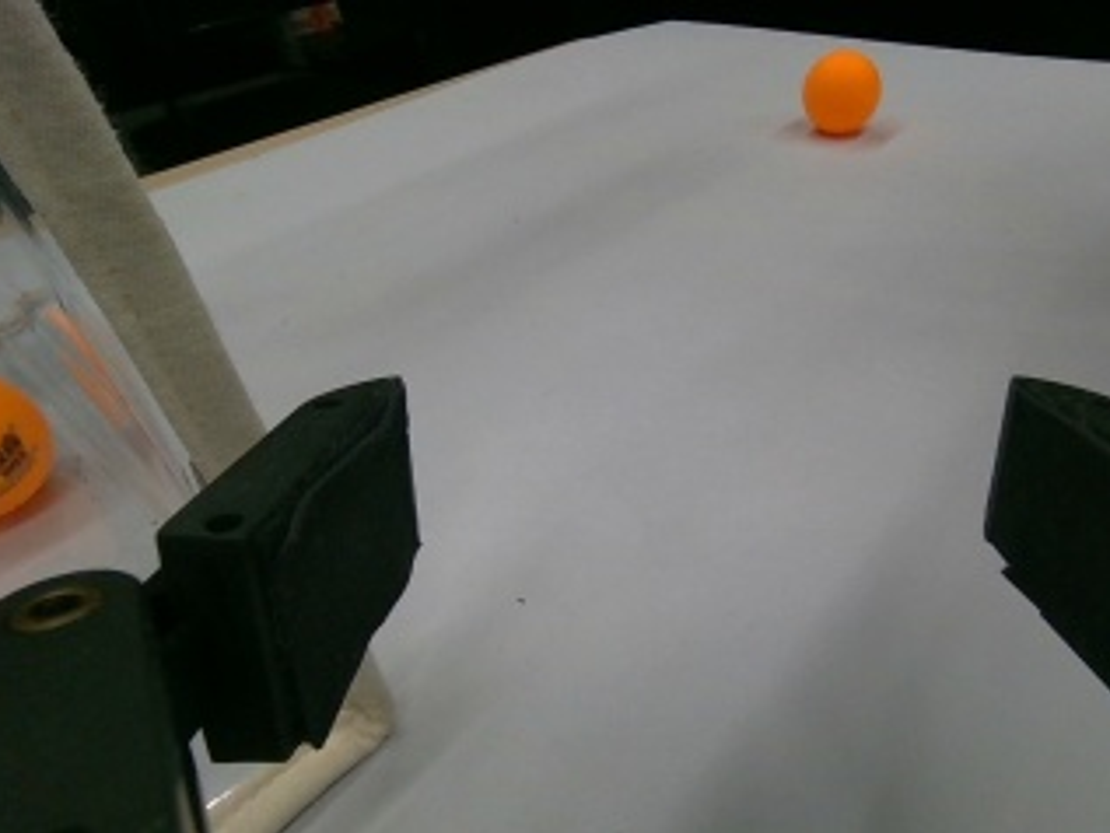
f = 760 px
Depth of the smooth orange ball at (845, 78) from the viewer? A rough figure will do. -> ~0.38 m
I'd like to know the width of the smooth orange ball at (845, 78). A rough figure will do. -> ~0.04 m
